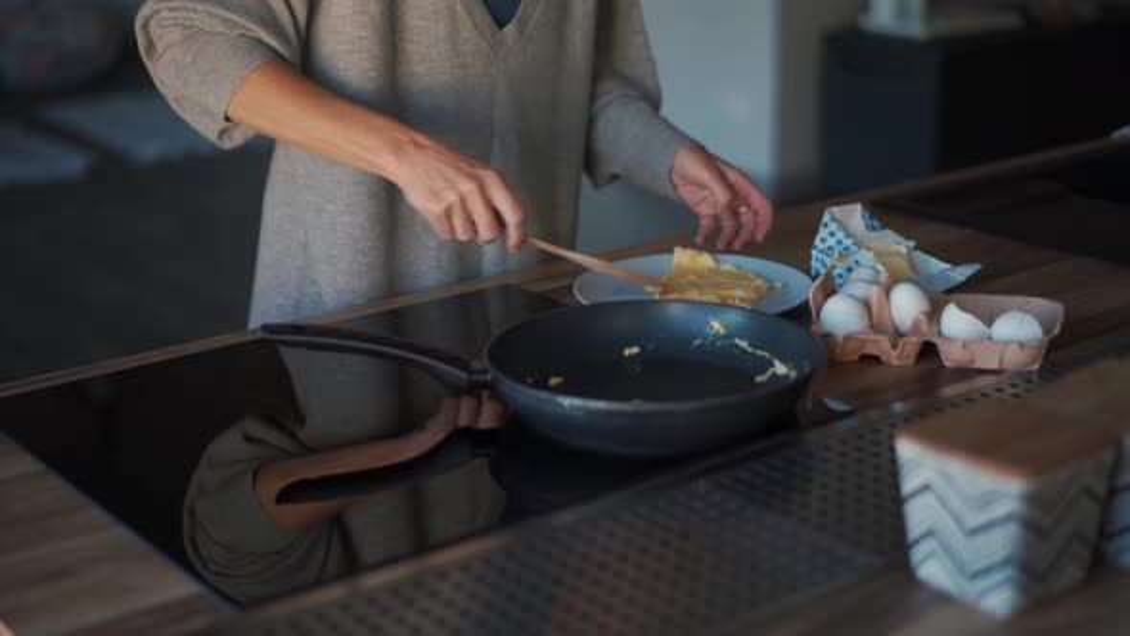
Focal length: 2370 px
1. The white plate near (661,267) length? Tell me briefly.
Maybe 0.23 meters.
2. Could you check which is nearer to the camera, the frying pan near (617,370) or the white plate near (661,267)? Tell me briefly.
The frying pan is closer.
3. I'm curious how long the frying pan near (617,370) is. Tell me briefly.
Roughly 0.47 meters.
